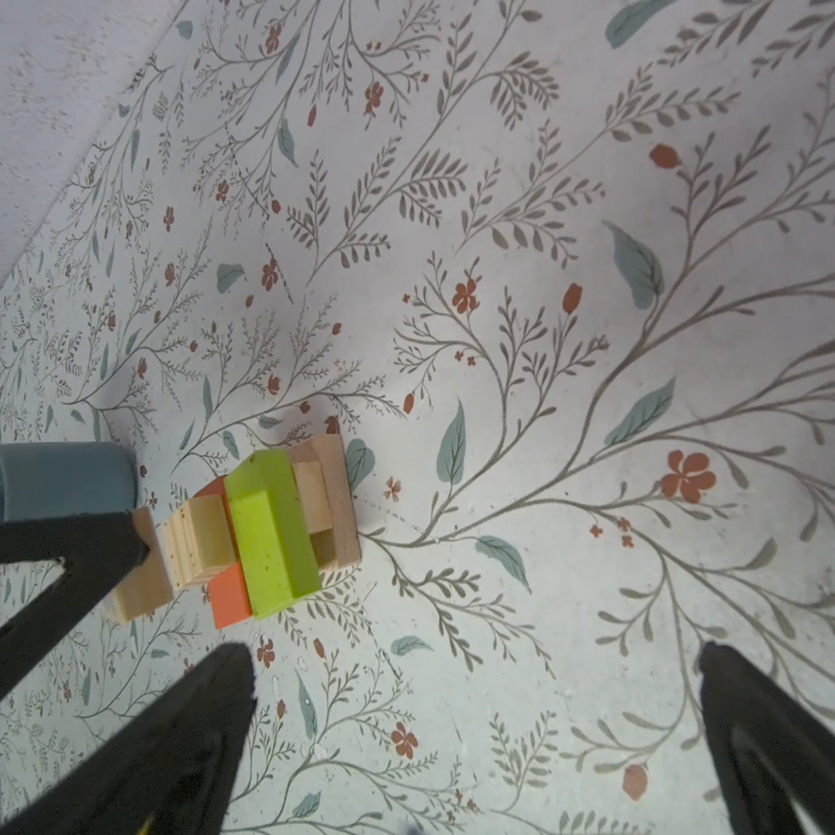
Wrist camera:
Q: Facing the same way as the lens, would the orange block at pixel (229, 598) be off to your right or left?
A: left
Q: Which half of the photo would you search to find the orange block at pixel (229, 598), left or right?
A: left
